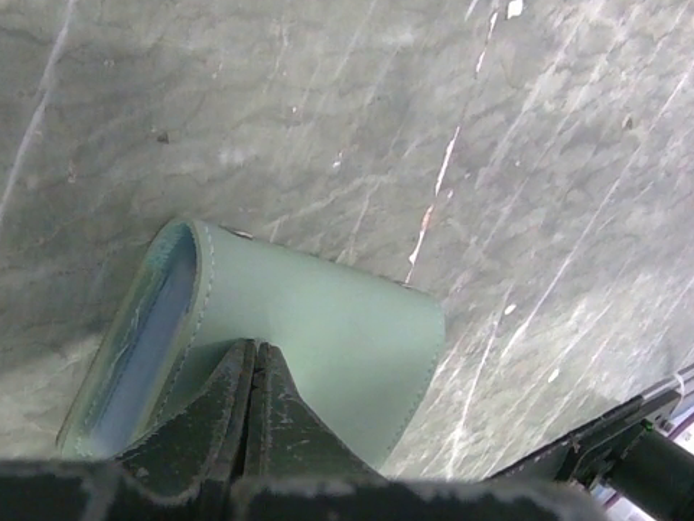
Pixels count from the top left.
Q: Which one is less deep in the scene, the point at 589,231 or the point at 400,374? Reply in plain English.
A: Of the two, the point at 589,231 and the point at 400,374, the one nearest the camera is the point at 400,374.
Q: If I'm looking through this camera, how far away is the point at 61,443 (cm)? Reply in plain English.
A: From the look of it, the point at 61,443 is 15 cm from the camera.
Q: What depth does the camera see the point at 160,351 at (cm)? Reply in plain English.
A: Looking through the camera, the point at 160,351 is about 15 cm away.
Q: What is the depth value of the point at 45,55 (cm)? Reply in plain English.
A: The depth of the point at 45,55 is 11 cm.
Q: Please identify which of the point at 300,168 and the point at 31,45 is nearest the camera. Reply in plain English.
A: Looking at the point at 300,168 and the point at 31,45, the camera sits closer to the point at 31,45.
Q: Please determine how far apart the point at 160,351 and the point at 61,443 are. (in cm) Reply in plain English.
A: The point at 61,443 lies at a distance from the point at 160,351 of about 4 cm.
